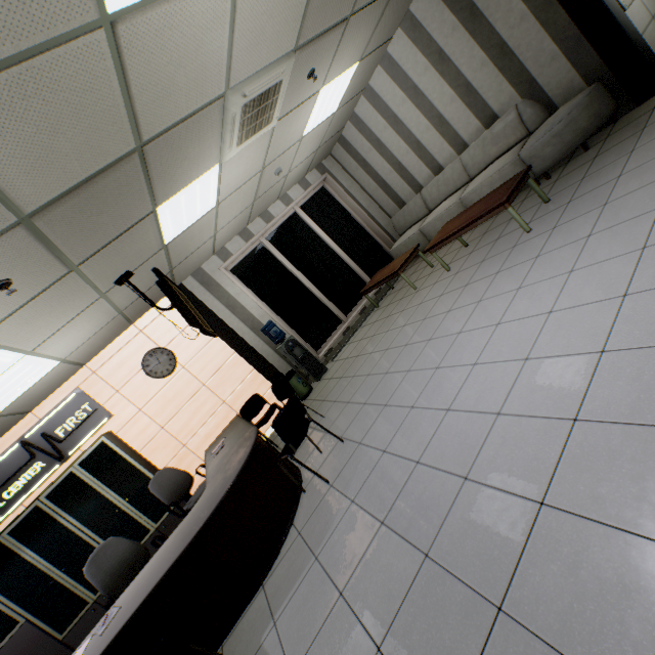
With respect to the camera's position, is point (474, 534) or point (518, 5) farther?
point (518, 5)

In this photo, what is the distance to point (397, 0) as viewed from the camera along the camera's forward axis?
177 inches

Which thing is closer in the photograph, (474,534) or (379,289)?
(474,534)

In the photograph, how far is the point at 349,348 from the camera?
666 centimetres

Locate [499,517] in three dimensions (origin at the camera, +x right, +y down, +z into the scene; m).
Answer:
(0.90, 0.99, 1.70)

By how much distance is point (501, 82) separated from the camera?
5.02 m

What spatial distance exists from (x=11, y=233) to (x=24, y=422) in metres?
4.44

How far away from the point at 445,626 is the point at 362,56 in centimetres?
658

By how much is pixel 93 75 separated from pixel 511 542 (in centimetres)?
341

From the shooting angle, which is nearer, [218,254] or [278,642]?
[278,642]

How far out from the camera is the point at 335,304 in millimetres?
7723

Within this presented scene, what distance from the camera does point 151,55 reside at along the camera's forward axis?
2.15m

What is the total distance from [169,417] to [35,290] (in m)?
3.53

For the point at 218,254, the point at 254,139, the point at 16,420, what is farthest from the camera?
the point at 218,254

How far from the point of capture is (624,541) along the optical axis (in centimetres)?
125

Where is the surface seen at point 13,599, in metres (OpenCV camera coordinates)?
(-4.24, 3.67, 4.42)

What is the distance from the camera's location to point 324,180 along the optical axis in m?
8.14

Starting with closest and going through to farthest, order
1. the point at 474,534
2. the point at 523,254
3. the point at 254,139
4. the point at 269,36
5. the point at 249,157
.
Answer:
the point at 474,534 < the point at 269,36 < the point at 523,254 < the point at 254,139 < the point at 249,157

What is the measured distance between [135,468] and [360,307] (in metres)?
5.27

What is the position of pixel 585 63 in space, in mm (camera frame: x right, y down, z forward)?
(3412, -3480, 4324)

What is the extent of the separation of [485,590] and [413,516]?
2.18 ft

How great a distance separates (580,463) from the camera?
1.59 metres

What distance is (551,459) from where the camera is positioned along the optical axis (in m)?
1.72
